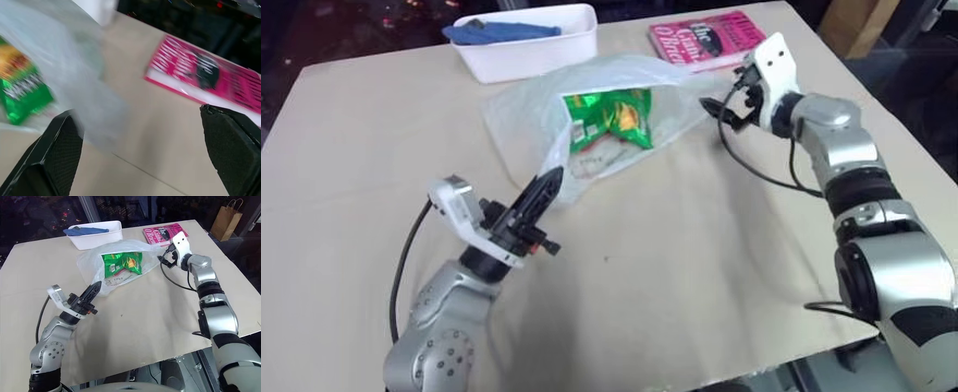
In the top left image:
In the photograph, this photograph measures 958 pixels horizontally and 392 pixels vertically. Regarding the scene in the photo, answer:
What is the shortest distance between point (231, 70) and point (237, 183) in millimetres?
363

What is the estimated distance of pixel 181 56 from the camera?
353mm

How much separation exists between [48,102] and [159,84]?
186 mm

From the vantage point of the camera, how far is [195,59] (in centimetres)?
35.9

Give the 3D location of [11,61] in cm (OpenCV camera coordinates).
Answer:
(-13.9, -4.4, 19.1)

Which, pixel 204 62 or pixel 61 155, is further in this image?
pixel 204 62

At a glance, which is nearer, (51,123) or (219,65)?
(51,123)

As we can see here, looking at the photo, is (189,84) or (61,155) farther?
(189,84)

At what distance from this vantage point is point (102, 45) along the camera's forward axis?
34.1 cm

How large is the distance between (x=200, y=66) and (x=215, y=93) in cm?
7.9

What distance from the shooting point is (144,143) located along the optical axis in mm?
203

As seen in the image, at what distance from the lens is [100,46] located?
0.336m

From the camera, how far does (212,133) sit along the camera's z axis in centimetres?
8.4

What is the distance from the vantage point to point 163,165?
0.190m

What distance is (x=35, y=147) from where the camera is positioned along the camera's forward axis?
6.2 centimetres

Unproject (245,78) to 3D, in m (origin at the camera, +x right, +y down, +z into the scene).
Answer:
(0.256, -0.042, 0.348)

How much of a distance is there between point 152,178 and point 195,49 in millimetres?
328

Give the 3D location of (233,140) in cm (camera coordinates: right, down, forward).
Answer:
(4.4, 1.8, 6.6)

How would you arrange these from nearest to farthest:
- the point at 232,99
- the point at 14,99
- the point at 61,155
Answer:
the point at 61,155
the point at 14,99
the point at 232,99

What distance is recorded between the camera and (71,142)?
7.8 cm

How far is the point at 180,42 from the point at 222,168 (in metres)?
0.378

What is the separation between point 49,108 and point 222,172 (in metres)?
0.194

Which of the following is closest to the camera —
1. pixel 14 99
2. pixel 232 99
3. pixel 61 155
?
pixel 61 155
